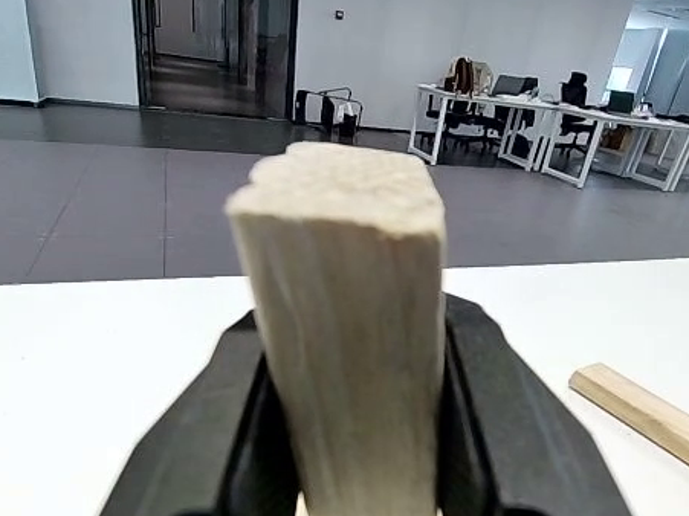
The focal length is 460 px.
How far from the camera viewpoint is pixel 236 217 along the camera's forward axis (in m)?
0.059

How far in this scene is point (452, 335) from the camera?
0.069 meters

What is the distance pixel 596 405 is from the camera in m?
0.339

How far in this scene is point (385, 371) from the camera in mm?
63

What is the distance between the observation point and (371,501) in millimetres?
73

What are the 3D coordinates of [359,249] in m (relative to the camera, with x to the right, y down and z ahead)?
(0.002, -0.001, 0.057)

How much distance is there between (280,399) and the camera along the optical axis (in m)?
0.067

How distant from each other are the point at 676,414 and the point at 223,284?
39.7 centimetres

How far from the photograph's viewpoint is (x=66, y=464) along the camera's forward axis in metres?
0.260

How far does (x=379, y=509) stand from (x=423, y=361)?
3.0 cm

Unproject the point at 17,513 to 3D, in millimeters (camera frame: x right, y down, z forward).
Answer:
(-157, 124, 233)

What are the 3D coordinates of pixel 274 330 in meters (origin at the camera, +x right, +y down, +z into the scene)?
(-0.009, 0.010, 0.063)

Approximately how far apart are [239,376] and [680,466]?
1.177ft

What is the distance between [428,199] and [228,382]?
3.6 cm

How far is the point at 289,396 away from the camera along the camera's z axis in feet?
0.216

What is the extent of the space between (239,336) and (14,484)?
25.5 cm

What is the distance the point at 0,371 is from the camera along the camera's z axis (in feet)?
1.053
